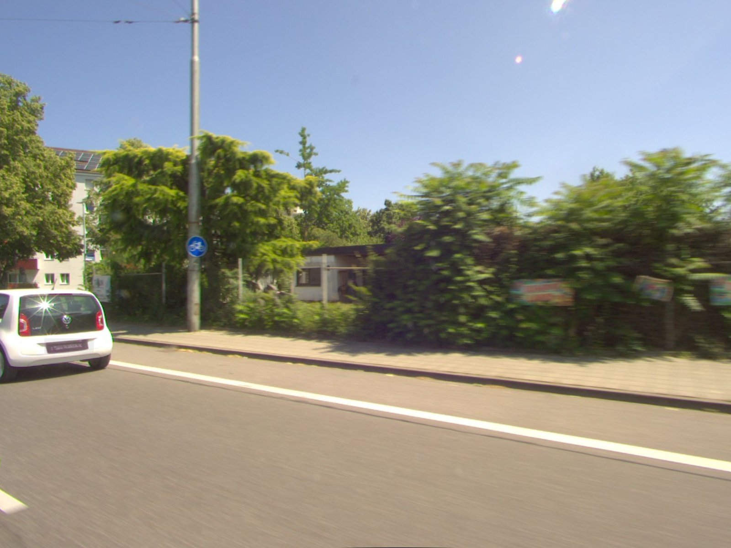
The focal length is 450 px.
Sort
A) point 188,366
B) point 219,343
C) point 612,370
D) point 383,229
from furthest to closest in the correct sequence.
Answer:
point 383,229
point 219,343
point 188,366
point 612,370

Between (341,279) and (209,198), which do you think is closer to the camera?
(209,198)

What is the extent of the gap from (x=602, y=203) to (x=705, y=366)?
391cm

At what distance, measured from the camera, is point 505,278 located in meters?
9.31

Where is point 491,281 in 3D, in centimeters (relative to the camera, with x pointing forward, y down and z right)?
(949, 17, 273)

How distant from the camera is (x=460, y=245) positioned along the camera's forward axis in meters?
9.51

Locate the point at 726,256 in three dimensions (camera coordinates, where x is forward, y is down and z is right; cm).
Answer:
(829, -33, 703)

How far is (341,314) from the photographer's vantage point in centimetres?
1151

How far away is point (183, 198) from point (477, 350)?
1056 cm

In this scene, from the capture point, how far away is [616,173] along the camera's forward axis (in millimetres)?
10123

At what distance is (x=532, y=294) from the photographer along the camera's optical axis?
908 cm

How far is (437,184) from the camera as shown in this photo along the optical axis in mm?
9880

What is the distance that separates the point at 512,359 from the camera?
8444 millimetres

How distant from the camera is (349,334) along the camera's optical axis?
11.2 meters

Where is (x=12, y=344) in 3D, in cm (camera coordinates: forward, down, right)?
(758, 109, -564)

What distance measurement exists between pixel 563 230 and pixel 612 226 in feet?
3.80

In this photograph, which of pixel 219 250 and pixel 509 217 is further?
pixel 219 250

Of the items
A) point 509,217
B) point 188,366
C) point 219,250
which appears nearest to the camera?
point 188,366

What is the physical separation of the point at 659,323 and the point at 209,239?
42.2 ft

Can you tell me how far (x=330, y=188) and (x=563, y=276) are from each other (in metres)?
24.5

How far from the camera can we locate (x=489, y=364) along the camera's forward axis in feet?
26.2

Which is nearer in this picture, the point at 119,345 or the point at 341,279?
the point at 119,345

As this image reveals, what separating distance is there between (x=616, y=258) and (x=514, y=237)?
85.2 inches
